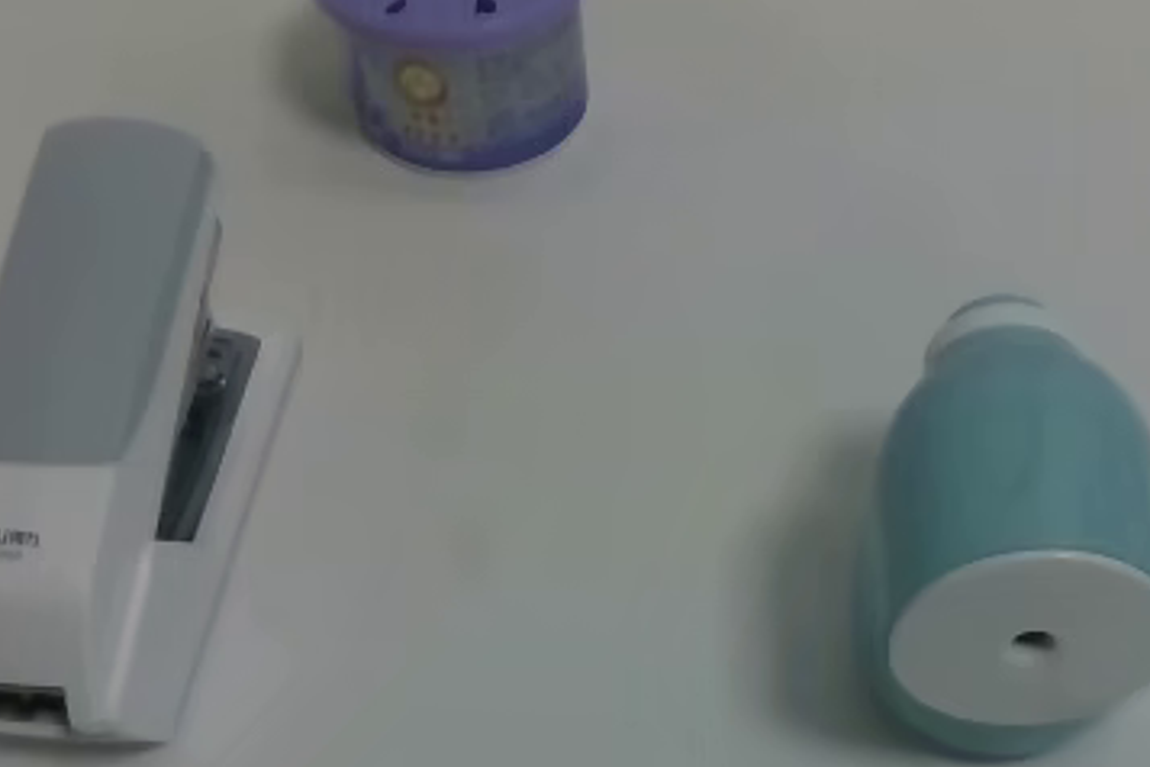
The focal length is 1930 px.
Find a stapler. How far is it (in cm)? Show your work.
Location: (120, 414)
Edge pixels: (33, 737), (196, 140)
Size in the image = √((196 − 33)² + (737 − 140)²) = 619 px
Physical size ≈ 13.4 cm
Distance from the camera = focal length × physical size ÷ size in the image = 1930 × 13.4 ÷ 619 = 41.8 cm
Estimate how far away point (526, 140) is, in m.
0.54
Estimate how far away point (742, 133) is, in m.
0.56
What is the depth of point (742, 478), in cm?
48.2
